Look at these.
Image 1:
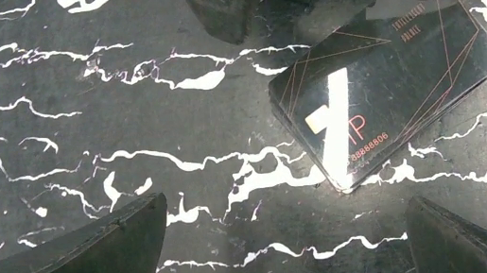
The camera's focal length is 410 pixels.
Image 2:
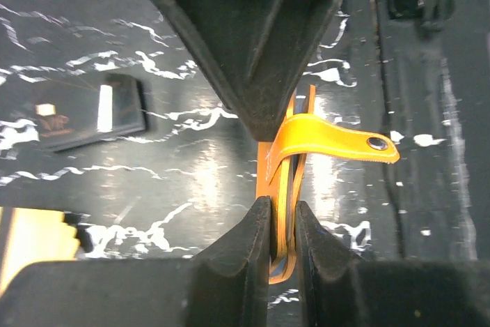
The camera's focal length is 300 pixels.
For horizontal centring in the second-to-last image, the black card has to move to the left.
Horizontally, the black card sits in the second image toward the left.
